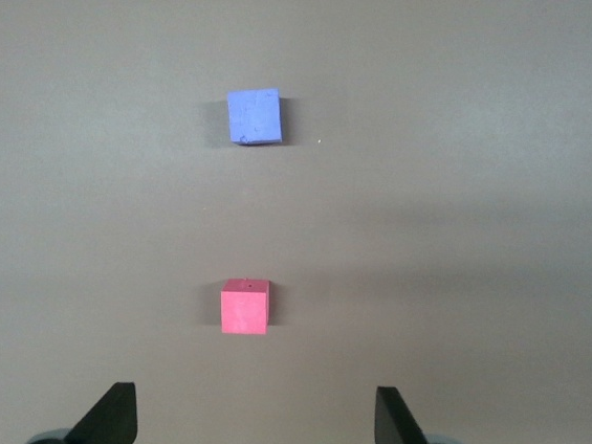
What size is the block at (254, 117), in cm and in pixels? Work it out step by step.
Real size ≈ 6.2 cm
Edge pixels: (252, 90), (256, 144)
Apparent size = √((256 - 252)² + (144 - 90)²) = 54 px
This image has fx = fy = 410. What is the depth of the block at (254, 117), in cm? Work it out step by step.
Depth = focal length · real size / apparent size = 410 · 6.2 / 54 = 47.1 cm
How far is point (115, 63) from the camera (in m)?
0.534
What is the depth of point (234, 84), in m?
0.536
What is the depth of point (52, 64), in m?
0.536
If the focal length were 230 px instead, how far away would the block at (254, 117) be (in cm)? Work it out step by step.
Depth = focal length · real size / apparent size = 230 · 6.2 / 54 = 26.4 cm
